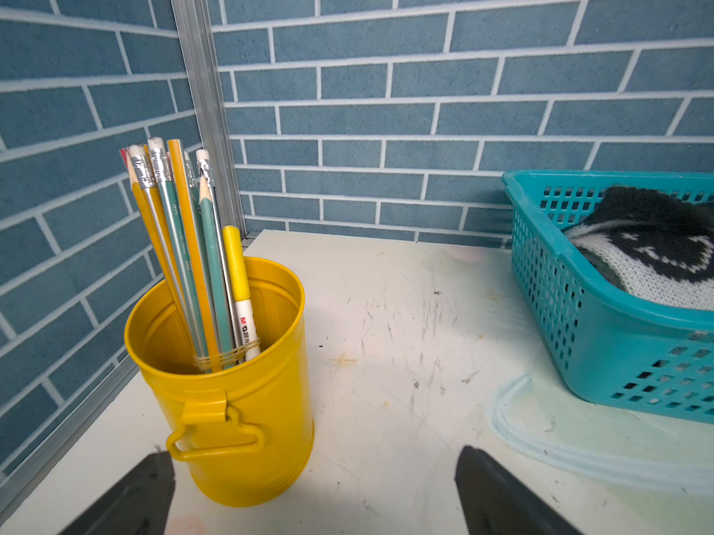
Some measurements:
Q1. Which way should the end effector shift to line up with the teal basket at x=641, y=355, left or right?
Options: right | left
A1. right

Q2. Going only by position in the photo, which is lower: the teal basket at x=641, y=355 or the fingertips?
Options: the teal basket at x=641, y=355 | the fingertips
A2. the fingertips

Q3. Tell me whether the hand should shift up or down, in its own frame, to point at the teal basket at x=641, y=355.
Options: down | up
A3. down

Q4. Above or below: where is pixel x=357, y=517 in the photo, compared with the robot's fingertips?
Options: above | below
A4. below

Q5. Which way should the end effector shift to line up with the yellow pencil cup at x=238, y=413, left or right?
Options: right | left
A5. left

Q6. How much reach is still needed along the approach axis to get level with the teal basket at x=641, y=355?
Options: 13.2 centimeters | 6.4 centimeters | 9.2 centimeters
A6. 9.2 centimeters

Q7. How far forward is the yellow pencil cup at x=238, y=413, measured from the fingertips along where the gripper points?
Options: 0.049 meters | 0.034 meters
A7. 0.034 meters

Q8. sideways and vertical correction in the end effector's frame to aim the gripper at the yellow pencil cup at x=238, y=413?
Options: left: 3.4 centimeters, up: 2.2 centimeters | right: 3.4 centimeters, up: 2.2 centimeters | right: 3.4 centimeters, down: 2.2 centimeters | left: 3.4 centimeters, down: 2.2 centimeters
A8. left: 3.4 centimeters, down: 2.2 centimeters

